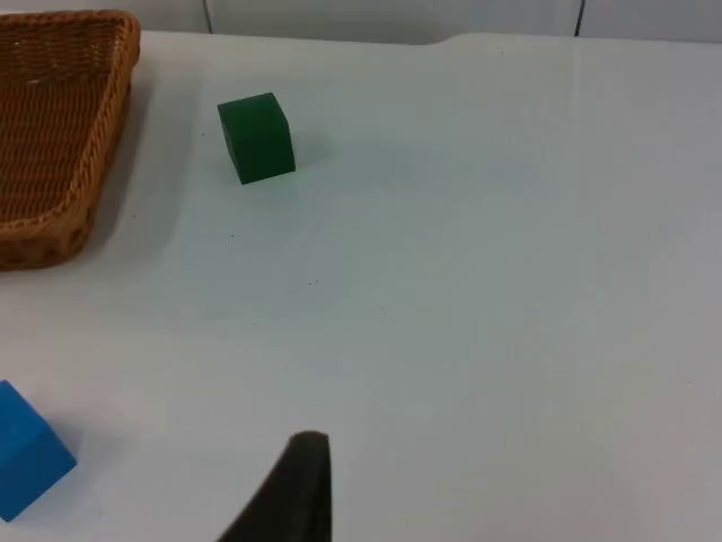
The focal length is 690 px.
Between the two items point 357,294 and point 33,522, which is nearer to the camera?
point 33,522

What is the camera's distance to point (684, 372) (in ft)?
1.485

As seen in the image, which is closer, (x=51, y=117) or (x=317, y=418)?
(x=317, y=418)

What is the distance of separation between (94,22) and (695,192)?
557mm

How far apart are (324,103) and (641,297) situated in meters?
0.343

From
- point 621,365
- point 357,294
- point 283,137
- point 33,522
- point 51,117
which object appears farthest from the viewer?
point 51,117

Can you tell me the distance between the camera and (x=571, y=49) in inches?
27.69

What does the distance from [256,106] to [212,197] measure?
0.084m

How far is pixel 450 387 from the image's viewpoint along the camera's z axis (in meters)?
0.452

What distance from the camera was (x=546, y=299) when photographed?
496 mm

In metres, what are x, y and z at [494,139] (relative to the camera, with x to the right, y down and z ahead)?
(0.121, -0.135, 0.616)

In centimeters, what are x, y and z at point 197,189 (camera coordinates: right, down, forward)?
(-13.8, -8.7, 58.9)

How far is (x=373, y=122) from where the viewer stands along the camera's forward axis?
639 mm

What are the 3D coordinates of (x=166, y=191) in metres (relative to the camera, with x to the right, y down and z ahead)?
(-0.165, -0.085, 0.589)

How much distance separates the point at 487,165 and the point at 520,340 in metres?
0.185

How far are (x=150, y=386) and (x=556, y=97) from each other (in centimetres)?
45.0

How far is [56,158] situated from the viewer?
605 mm

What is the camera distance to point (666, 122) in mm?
621

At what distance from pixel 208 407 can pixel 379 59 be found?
0.421m

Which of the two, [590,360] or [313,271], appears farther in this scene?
[313,271]

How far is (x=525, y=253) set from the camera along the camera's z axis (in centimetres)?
52.6

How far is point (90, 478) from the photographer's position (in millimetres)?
423

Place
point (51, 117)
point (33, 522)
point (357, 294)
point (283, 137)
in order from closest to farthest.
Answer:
point (33, 522) → point (357, 294) → point (283, 137) → point (51, 117)
